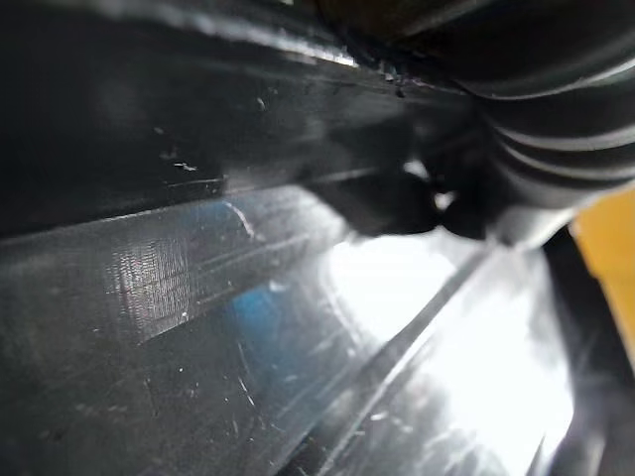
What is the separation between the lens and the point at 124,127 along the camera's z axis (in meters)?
0.047

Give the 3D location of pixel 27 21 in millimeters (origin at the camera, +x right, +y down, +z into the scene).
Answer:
(-34, -25, 32)

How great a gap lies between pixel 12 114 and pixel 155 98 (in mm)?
17

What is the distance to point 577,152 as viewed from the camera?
0.077m

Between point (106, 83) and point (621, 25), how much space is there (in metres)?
0.116

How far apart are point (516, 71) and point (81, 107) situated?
73 mm

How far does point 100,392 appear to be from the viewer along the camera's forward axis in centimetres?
5.0

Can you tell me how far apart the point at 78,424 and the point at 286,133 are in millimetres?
64

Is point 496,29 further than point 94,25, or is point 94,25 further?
point 496,29

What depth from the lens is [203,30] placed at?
4.2 cm

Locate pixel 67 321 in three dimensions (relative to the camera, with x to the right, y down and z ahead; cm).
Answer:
(-4.2, 1.2, 4.9)

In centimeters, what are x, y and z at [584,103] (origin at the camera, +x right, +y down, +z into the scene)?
(5.2, -2.9, 6.0)

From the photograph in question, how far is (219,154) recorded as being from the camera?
6.1 centimetres

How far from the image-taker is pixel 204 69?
4.6 centimetres

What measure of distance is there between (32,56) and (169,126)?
0.060ft

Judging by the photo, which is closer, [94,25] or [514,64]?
[94,25]

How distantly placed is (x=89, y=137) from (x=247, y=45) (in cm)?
2.8

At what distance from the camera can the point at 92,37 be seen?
36 millimetres

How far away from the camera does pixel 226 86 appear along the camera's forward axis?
50 mm

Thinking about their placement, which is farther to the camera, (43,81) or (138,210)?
(138,210)

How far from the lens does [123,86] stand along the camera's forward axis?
0.141ft
